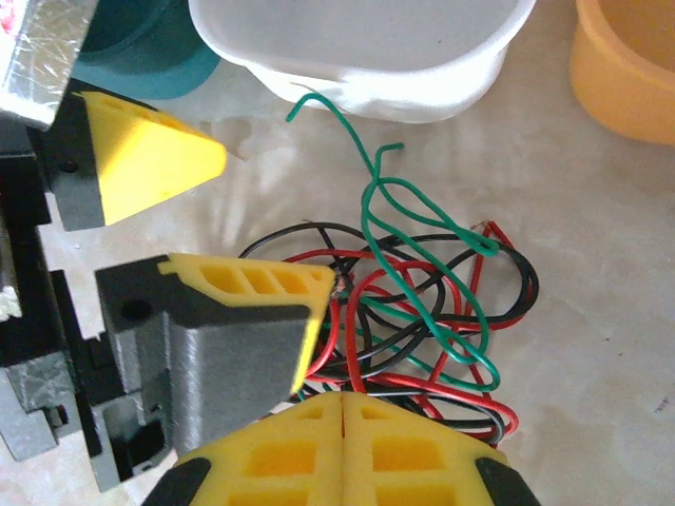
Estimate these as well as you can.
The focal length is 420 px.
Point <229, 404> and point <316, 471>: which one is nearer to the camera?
Point <316, 471> sits closer.
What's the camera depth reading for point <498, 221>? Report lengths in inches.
Roughly 8.2 inches from the viewpoint.
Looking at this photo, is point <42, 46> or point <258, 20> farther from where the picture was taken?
Point <258, 20> is further away.
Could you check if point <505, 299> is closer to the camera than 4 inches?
No
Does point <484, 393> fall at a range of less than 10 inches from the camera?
Yes
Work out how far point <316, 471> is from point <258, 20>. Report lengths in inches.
Approximately 10.0 inches.
